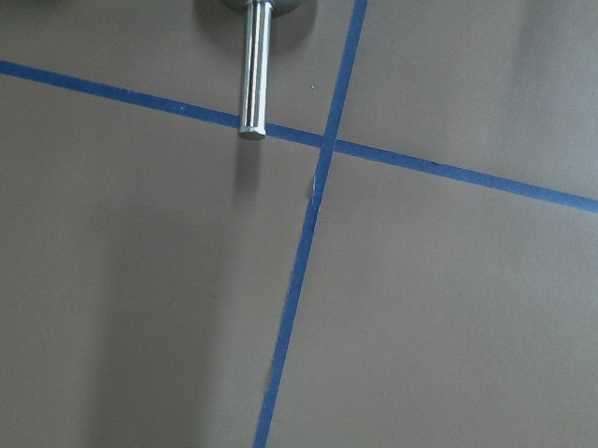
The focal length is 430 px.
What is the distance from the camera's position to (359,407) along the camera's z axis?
34.6 cm

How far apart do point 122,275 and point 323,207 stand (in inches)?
6.53

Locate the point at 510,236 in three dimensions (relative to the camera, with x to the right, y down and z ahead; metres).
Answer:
(0.172, 0.011, 0.353)

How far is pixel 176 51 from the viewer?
338 millimetres

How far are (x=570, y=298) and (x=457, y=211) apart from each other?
0.119 meters

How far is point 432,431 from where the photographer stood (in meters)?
0.349

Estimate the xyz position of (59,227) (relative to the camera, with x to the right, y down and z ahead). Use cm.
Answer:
(-18.6, 0.4, 33.4)

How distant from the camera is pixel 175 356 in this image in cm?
33.8

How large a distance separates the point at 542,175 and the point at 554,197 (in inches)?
0.81

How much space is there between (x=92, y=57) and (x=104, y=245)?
14.7cm

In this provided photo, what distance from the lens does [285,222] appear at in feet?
1.125

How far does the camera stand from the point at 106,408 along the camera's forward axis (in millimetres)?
335

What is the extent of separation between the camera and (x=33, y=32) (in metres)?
0.333

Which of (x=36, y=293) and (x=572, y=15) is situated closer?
(x=36, y=293)

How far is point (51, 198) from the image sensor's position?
333 mm

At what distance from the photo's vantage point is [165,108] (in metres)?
0.338

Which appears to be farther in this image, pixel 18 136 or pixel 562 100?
pixel 562 100

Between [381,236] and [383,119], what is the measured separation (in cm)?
9.4

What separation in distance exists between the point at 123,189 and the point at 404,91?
235 mm

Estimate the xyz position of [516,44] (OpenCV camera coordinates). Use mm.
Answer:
(177, -146, 353)
